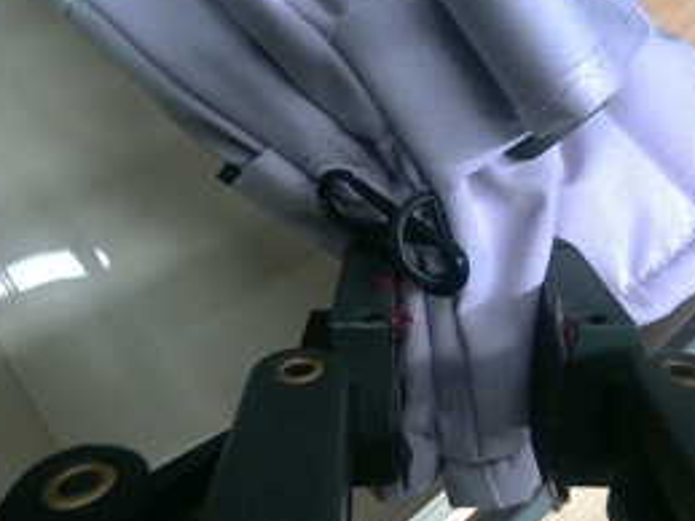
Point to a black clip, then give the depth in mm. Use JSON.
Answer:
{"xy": [403, 226], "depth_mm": 87}

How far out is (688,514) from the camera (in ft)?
0.178

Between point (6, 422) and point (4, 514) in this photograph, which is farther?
point (6, 422)

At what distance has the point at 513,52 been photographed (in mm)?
78

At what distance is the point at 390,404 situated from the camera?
0.080m

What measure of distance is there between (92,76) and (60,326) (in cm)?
8.7

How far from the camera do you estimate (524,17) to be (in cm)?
7.6

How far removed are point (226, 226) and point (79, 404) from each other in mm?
69

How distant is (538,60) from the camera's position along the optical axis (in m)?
0.077

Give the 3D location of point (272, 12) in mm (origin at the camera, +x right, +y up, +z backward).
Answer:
(-11, 38, -90)

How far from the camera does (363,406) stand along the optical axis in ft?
0.263

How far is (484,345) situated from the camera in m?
0.088

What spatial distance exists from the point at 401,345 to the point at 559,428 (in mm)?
26

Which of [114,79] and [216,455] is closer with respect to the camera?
[216,455]

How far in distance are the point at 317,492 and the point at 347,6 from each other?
0.232 ft

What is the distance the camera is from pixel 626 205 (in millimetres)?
100

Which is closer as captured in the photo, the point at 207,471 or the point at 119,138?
the point at 207,471

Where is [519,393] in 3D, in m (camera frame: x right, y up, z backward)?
(0.027, -0.021, -0.090)
